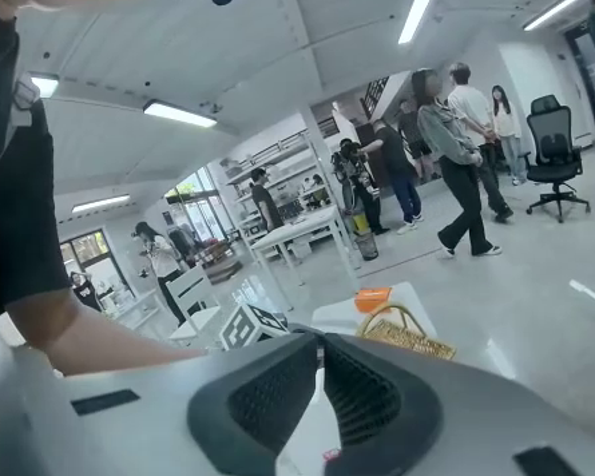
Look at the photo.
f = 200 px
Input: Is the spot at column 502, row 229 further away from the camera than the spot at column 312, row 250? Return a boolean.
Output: false
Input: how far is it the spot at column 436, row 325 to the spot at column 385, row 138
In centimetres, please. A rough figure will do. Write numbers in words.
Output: two hundred twenty centimetres
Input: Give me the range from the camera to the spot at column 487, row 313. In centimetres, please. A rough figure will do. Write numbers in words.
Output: eighty-three centimetres
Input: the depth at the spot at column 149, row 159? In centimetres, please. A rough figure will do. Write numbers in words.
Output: three hundred twenty centimetres
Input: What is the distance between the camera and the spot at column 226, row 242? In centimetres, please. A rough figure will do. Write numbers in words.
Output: five hundred one centimetres
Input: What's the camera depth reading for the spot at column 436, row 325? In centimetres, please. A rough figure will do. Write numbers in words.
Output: ninety-nine centimetres
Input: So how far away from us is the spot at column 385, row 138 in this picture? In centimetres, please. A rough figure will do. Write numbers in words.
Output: two hundred twenty-three centimetres
